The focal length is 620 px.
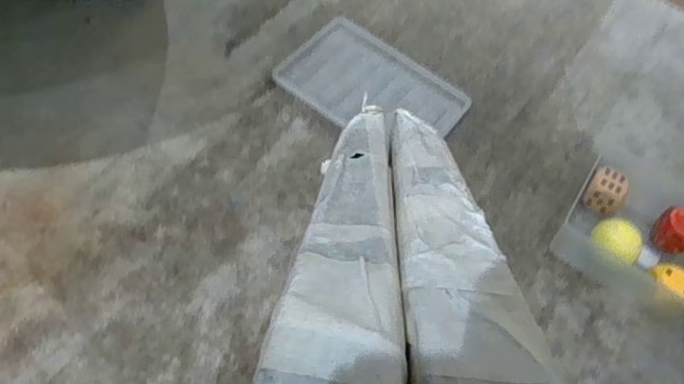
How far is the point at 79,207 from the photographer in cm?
78.1

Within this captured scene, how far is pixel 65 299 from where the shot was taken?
28.29 inches

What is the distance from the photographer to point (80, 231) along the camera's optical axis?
76.4cm

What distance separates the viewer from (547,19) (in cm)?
111.8

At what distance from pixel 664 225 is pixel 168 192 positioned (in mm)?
683

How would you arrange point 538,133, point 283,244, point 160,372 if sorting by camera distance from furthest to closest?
point 538,133 > point 283,244 > point 160,372

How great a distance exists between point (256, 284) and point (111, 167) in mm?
258

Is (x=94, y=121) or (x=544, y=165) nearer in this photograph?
(x=94, y=121)

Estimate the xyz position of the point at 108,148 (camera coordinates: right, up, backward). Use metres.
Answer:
(-0.323, 0.060, -0.832)

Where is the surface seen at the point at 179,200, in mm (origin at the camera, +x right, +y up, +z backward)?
(-217, -11, -808)

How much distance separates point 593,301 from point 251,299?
45.1 cm

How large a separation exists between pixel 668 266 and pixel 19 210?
837 millimetres

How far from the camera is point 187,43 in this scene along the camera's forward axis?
3.128 ft

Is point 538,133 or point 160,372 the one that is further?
point 538,133

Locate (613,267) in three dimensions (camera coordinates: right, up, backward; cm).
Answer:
(35.0, -9.7, -80.2)

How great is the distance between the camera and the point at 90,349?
69.3cm

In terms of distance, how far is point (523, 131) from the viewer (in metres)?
0.963

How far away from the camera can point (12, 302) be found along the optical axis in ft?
2.317

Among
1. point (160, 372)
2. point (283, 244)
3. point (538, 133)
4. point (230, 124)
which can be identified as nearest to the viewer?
point (160, 372)

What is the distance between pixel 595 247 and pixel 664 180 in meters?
0.177

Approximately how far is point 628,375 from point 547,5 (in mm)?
685

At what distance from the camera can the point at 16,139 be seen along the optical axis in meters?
0.819

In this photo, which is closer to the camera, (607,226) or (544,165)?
(607,226)
